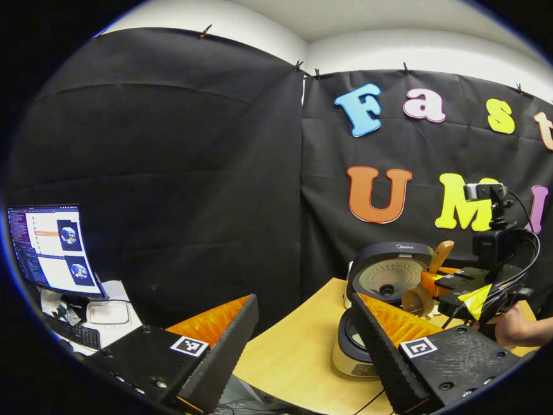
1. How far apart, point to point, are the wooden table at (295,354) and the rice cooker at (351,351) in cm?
18.6 cm
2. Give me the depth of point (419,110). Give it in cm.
68.2 cm
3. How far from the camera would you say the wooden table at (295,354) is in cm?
40.3 cm
